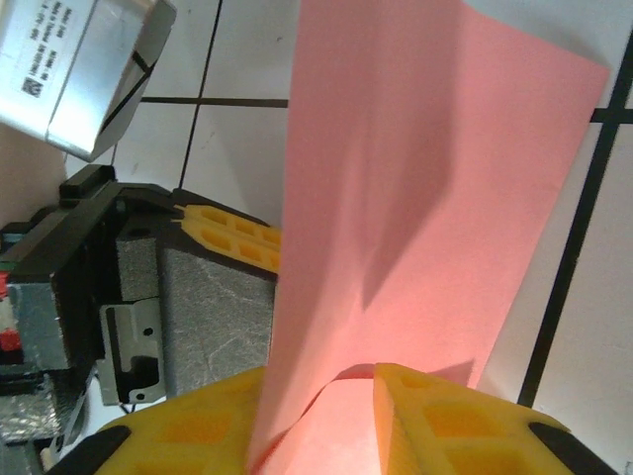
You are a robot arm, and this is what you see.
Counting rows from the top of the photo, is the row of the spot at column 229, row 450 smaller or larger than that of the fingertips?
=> larger
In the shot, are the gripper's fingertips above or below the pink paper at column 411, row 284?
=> below
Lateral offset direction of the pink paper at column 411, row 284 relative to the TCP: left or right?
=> right
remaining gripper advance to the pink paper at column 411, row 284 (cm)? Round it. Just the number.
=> 4
